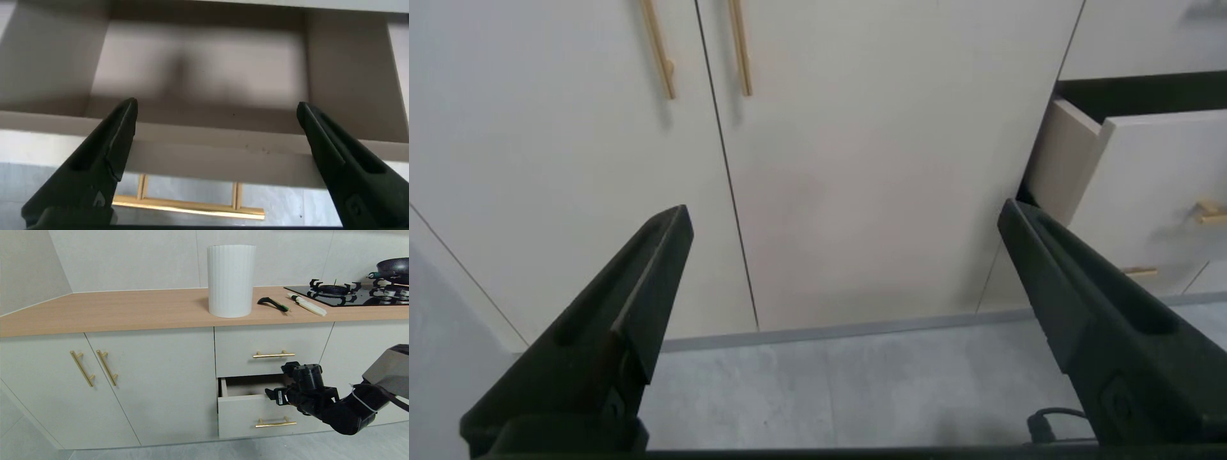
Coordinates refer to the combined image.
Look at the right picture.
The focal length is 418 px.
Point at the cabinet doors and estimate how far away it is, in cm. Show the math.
Position in the image: (855, 166)
Opposite edges: (729, 165), (1026, 165)
Apparent size = 1026 - 729 = 297 px
Real size ≈ 38.3 cm
Depth = focal length * real size / apparent size = 418 * 38.3 / 297 = 53.9 cm
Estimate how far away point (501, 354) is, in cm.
66.4
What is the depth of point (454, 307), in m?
0.575
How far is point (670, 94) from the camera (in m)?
0.411
